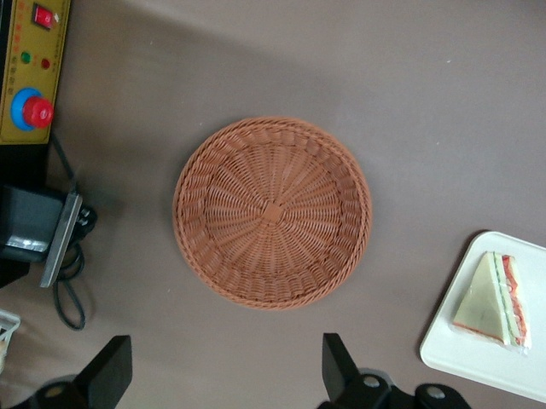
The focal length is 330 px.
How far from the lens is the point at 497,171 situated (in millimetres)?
522

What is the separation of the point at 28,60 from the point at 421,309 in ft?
2.296

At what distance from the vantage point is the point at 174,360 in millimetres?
607

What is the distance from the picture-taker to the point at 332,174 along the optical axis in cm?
50.9

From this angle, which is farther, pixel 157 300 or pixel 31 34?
pixel 157 300

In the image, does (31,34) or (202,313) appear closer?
(31,34)

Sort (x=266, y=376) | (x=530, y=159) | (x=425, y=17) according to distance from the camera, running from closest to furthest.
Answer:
(x=425, y=17) < (x=530, y=159) < (x=266, y=376)

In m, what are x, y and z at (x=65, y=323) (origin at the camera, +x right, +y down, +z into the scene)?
(-0.378, 0.206, 0.591)

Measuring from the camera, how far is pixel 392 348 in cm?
59.3

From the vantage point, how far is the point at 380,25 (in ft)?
1.579

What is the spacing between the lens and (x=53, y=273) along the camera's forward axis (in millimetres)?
491

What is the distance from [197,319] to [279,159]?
0.320 meters

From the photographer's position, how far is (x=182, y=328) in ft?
1.944

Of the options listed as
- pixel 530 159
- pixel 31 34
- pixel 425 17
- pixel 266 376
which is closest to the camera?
pixel 31 34

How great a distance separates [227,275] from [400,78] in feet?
1.333

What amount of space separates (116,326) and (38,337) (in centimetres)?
14.9

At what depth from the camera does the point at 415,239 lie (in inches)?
21.61

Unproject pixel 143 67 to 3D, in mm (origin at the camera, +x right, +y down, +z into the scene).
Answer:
(-200, -215, 500)

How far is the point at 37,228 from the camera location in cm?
50.0

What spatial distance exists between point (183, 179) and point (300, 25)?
28.4 centimetres

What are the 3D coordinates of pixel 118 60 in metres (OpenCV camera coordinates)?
(-0.238, -0.226, 0.498)

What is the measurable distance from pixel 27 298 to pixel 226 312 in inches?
14.04

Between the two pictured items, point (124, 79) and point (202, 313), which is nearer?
point (124, 79)
